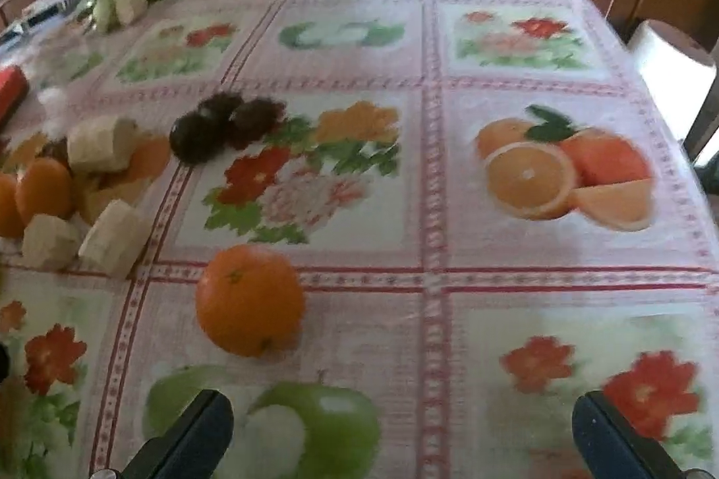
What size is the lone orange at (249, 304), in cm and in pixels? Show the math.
Real size: about 3.5 cm
Edges: (239, 356), (260, 248)
Size in the image = sqrt((260 - 239)^2 + (356 - 248)^2) = 110 px
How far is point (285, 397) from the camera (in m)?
0.128
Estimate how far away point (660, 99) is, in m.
0.896
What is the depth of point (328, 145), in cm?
18.2
